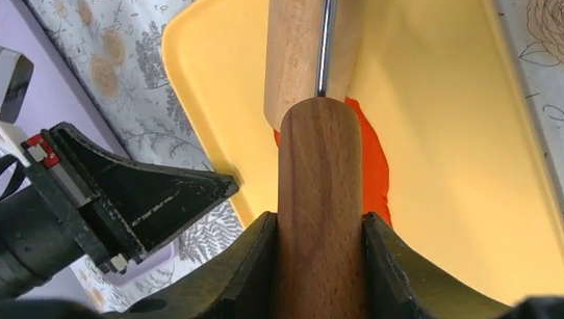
Q1. Please report the distance between the lens and the spot at pixel (84, 200). [inches] Reply in plain English.
A1. The estimated depth of the spot at pixel (84, 200) from the camera is 11.0 inches.

Q2. From the camera, how far is the spot at pixel (95, 37)? [inches] Reply in plain English.
A2. The photo places the spot at pixel (95, 37) at a depth of 15.5 inches.

Q3. Please compare the spot at pixel (377, 233) and the spot at pixel (451, 202) and say which is nearer to the camera. Reply in plain English.
A3. Of the spot at pixel (377, 233) and the spot at pixel (451, 202), the shallower in depth is the spot at pixel (377, 233).

Q4. Measure the straight-line distance from the spot at pixel (377, 233) to the spot at pixel (451, 202). [inches] Reply in plain English.
A4. From the spot at pixel (377, 233) to the spot at pixel (451, 202) it is 5.3 inches.

